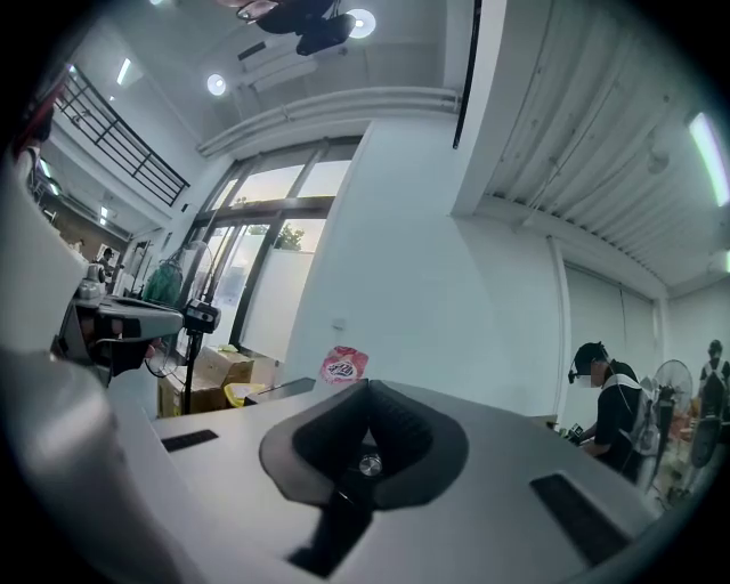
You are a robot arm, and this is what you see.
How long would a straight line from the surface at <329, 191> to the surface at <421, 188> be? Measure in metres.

~1.34 metres

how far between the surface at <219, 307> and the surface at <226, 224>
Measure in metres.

~1.61 metres

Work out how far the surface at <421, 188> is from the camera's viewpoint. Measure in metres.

~1.64 metres

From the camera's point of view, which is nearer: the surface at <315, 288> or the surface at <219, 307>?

The surface at <315, 288>

